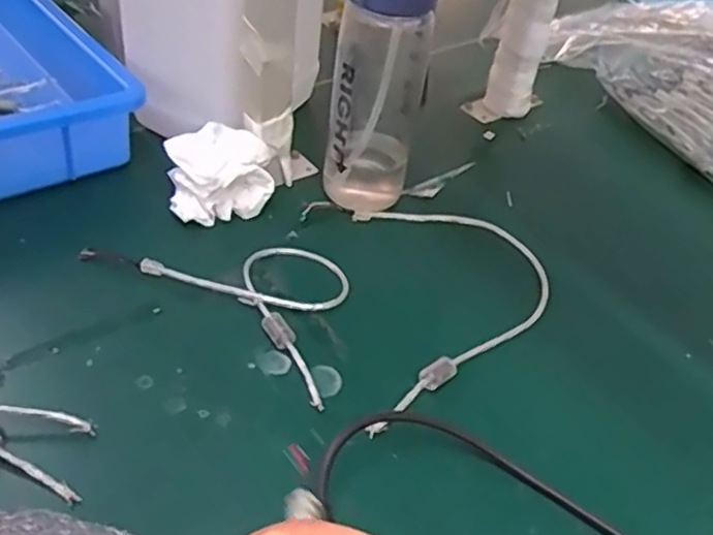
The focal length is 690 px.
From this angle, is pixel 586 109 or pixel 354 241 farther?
pixel 586 109

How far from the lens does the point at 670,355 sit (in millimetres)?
541

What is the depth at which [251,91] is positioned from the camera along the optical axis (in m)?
0.57

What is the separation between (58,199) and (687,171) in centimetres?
63.2

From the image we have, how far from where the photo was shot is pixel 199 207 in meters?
0.57

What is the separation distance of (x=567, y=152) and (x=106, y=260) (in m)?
0.48

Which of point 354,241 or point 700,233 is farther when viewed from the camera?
point 700,233

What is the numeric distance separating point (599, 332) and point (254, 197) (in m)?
0.30

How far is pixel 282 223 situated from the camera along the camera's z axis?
59.0 cm

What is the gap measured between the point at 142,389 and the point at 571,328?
32.7 cm

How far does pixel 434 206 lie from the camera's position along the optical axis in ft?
2.14

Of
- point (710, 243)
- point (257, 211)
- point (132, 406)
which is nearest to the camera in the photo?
point (132, 406)

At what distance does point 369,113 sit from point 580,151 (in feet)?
0.92

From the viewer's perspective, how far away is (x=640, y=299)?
0.58 meters

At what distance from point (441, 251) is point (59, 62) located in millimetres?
638

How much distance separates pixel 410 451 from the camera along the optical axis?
0.45 meters

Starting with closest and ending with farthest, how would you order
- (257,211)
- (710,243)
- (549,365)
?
(549,365)
(257,211)
(710,243)

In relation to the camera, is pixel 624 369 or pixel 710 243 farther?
pixel 710 243

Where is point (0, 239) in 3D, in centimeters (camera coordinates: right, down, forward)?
(-27.0, -2.2, 52.5)

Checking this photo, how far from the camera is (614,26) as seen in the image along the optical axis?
3.084 feet

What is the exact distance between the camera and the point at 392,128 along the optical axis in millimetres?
621

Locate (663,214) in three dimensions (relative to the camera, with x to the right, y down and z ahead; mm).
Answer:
(302, -52, 681)

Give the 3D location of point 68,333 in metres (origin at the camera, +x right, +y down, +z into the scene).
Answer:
(-0.199, 0.045, 0.478)
